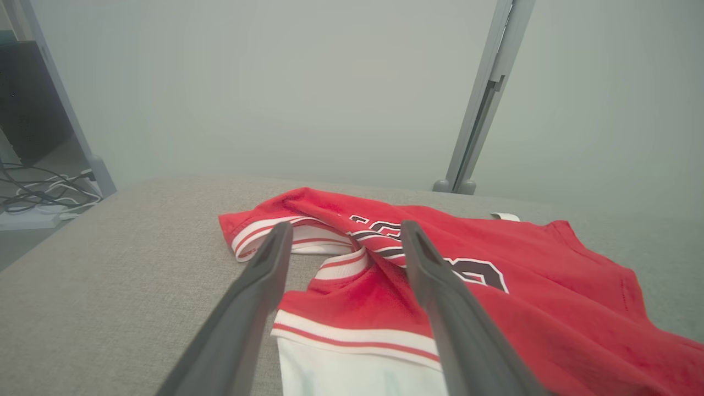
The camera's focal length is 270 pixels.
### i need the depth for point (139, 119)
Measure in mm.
647 mm

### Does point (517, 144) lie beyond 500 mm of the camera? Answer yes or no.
yes

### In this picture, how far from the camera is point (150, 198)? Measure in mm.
363 mm

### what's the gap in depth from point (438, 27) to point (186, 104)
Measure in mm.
92 mm

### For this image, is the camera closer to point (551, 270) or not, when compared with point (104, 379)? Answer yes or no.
no

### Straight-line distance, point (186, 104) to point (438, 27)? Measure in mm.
575 mm

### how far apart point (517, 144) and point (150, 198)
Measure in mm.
755 mm

